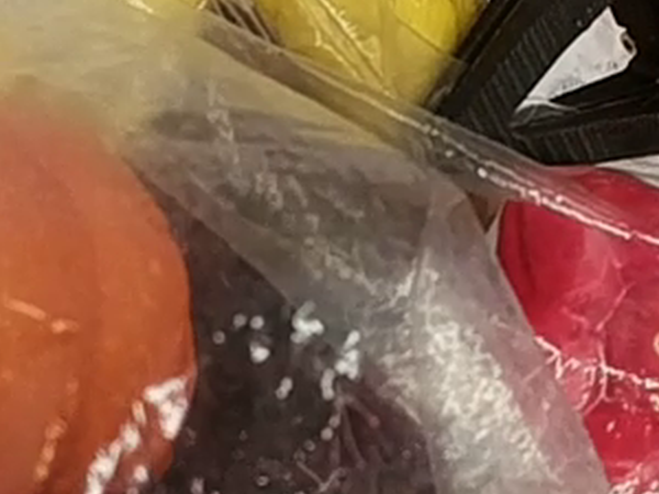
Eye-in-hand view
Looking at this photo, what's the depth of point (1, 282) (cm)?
In camera coordinates, point (1, 282) has a depth of 6.4 cm.
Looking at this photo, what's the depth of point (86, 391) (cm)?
In camera coordinates, point (86, 391) has a depth of 6.7 cm.
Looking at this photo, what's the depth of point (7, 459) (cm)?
In camera coordinates, point (7, 459) has a depth of 6.3 cm.
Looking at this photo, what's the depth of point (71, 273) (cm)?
In camera coordinates, point (71, 273) has a depth of 6.9 cm.
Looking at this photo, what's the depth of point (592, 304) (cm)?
In camera coordinates, point (592, 304) has a depth of 11.9 cm.
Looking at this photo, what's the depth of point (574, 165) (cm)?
In camera coordinates, point (574, 165) has a depth of 14.0 cm.
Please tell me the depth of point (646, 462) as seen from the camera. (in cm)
The image puts point (646, 462) at a depth of 11.6 cm.
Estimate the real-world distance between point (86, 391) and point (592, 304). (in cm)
The real-world distance between point (86, 391) and point (592, 304) is approximately 8.5 cm.
